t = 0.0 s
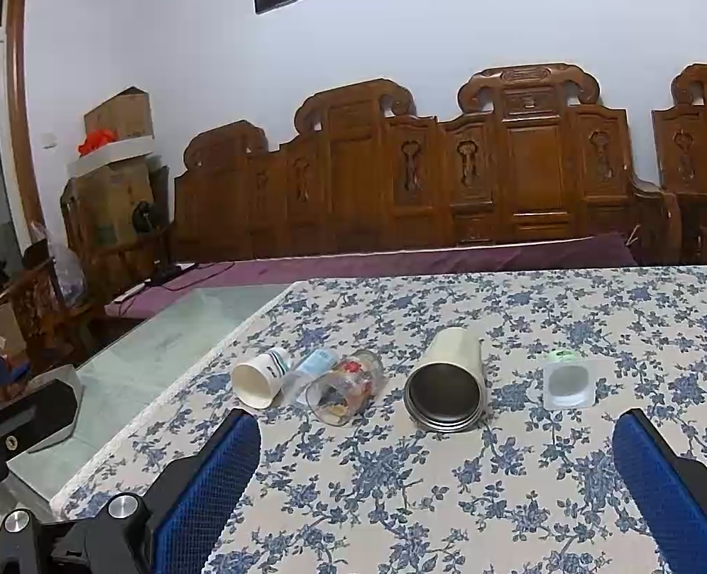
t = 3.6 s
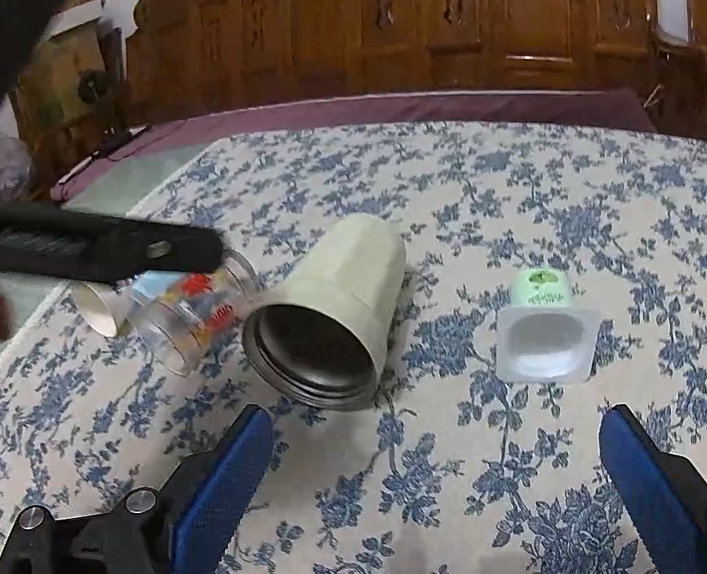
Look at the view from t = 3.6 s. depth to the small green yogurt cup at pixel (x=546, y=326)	24.4 cm
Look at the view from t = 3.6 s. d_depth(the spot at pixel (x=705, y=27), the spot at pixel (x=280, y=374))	47.2 cm
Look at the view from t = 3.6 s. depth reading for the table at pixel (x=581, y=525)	18.7 cm
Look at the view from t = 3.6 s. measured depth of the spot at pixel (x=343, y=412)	28.6 cm
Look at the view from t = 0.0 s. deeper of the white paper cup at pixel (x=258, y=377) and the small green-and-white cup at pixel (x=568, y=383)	The white paper cup
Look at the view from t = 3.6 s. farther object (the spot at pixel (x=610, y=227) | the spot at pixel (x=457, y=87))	The spot at pixel (x=457, y=87)
